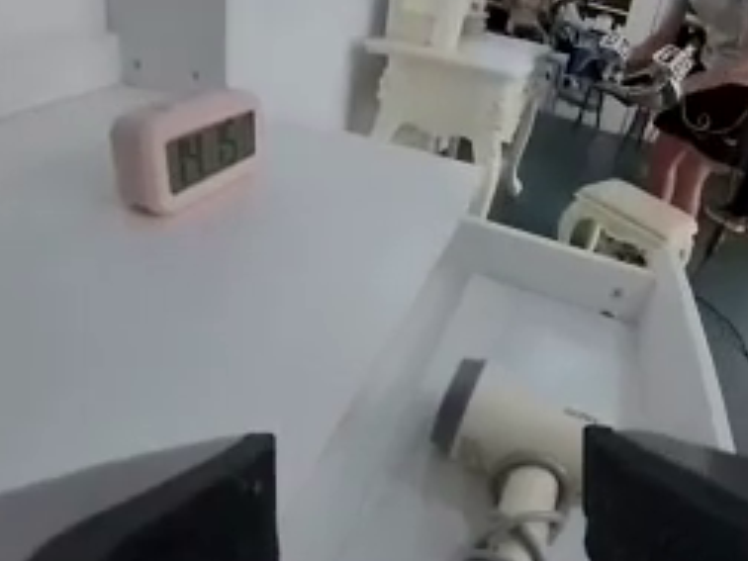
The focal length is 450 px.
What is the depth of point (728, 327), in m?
1.613
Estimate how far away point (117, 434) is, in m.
0.170
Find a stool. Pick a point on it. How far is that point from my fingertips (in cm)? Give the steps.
Where the fingertips would meet: pixel (455, 423), depth ≈ 11.0 cm
Stool: pixel (609, 212), depth ≈ 137.3 cm
Ahead = object depth - fingertip depth = 137.3 - 11.0 = 126.3 cm
Right of the fingertips ≈ 58.4 cm
Down from the fingertips ≈ -7.3 cm
Total distance = sqrt(ahead^2 + right^2 + down^2) = sqrt(126.3^2 + 58.4^2 + (-7.3)^2) = 139.3 cm
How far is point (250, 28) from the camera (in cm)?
84.5
